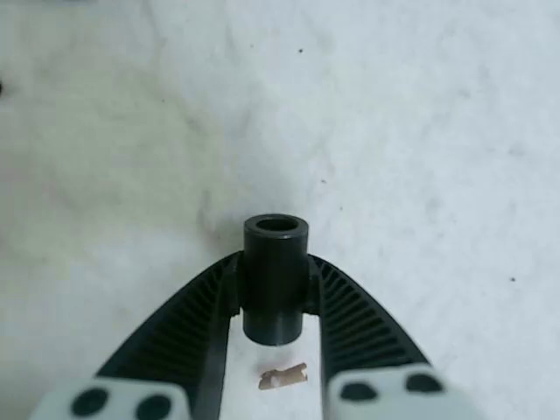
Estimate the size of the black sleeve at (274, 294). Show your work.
Real size ≈ 4.1 cm
Opposite edges: (274, 213), (274, 345)
Size in the image = 345 - 213 = 132 px
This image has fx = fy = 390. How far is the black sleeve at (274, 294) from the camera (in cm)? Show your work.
Distance = focal length × real size / size in the image = 390 × 4.1 / 132 = 12.1 cm
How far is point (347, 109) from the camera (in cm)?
12.6
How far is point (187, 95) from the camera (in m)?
0.125
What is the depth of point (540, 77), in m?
0.124
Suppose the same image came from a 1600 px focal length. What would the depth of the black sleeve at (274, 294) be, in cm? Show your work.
Distance = focal length × real size / size in the image = 1600 × 4.1 / 132 = 49.7 cm
